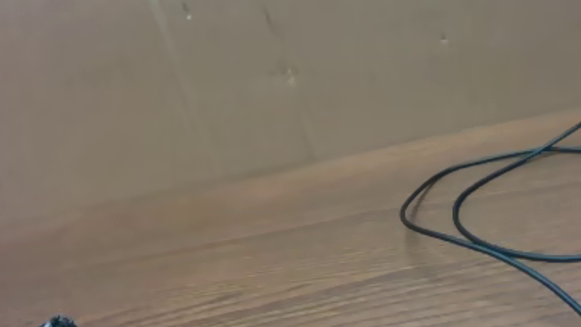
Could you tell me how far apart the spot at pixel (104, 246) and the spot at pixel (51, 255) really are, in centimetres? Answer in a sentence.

The spot at pixel (104, 246) and the spot at pixel (51, 255) sit about 8.5 cm from each other.

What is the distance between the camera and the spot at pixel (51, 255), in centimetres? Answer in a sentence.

In camera coordinates, the spot at pixel (51, 255) has a depth of 66.9 cm.

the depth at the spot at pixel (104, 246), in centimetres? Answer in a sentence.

Relative to the camera, the spot at pixel (104, 246) sits at a depth of 64.0 cm.

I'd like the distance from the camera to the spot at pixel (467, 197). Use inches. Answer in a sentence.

The depth of the spot at pixel (467, 197) is 17.9 in.

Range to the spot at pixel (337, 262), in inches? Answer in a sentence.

The distance between the lens and the spot at pixel (337, 262) is 17.2 in.

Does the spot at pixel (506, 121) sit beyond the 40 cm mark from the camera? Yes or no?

Yes

